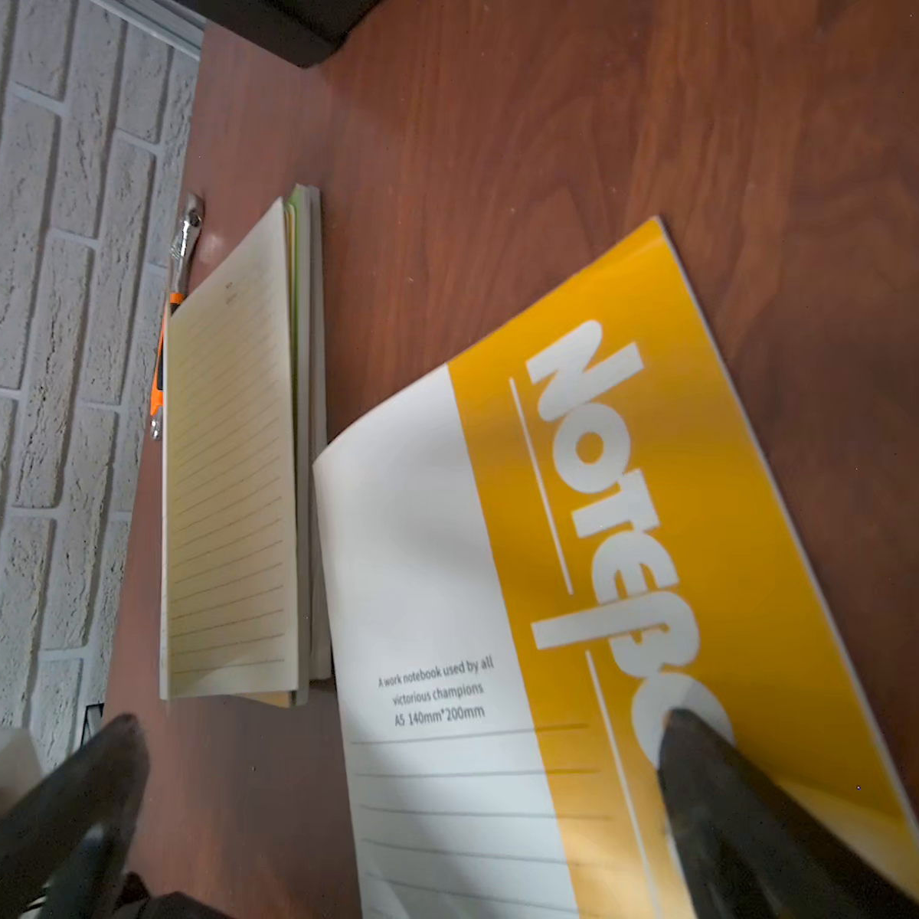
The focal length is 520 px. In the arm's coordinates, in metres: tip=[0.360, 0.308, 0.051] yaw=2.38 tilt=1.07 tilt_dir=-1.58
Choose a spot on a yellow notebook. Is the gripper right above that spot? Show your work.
Yellow notebook: pixel (572, 582)
Going straight down, the gripper lands at: (543, 713)
Error right in the picture ≈ 0.011 m
Error up in the picture ≈ 0.028 m
Picture right, in the arm's axes = (cos(yaw), sin(yaw)) = (cos(2.38), sin(2.38)) = (-0.724, 0.690)
Picture up, in the arm's axes = (-sin(yaw), cos(yaw)) = (-0.690, -0.724)
Move = error right * picture right + error up * picture up = 0.011 * (-0.724, 0.690) + 0.028 * (-0.690, -0.724) = (-0.027, -0.013) m
New position = tip + move = (0.360, 0.308) + (-0.027, -0.013) = (0.333, 0.295) m
Length of the move = sqrt((-0.027)^2 + (-0.013)^2) = 0.030 m
Lined up (within 0.02 m)? 0.030 >= 0.02, so no
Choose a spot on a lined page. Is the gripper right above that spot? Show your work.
Lined page: pixel (230, 563)
Going straight down, the gripper lands at: (543, 713)
Error right in the picture ≈ -0.152 m
Error up in the picture ≈ 0.035 m
Picture right, in the arm's axes = (cos(yaw), sin(yaw)) = (cos(2.38), sin(2.38)) = (-0.724, 0.690)
Picture up, in the arm's axes = (-sin(yaw), cos(yaw)) = (-0.690, -0.724)
Move = error right * picture right + error up * picture up = -0.152 * (-0.724, 0.690) + 0.035 * (-0.690, -0.724) = (0.086, -0.130) m
New position = tip + move = (0.360, 0.308) + (0.086, -0.130) = (0.446, 0.178) m
Length of the move = sqrt(0.086^2 + (-0.130)^2) = 0.156 m
Lined up (within 0.02 m)? 0.156 >= 0.02, so no
